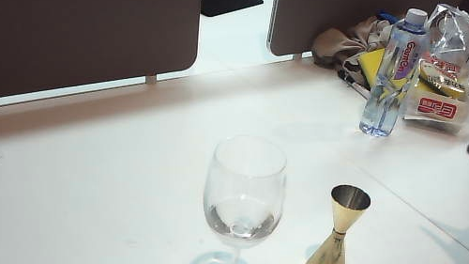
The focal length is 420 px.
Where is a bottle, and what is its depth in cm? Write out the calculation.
Pixel: (406, 45)
Edges: (375, 135), (418, 9)
Size in pixels = √((418 − 375)² + (135 − 9)²) = 133 px
True size ≈ 23.9 cm
Depth = focal length × true size ÷ size in pixels = 420 × 23.9 ÷ 133 = 75.5 cm
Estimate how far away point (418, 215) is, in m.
0.657
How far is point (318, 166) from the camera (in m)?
0.729
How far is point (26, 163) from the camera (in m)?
0.645
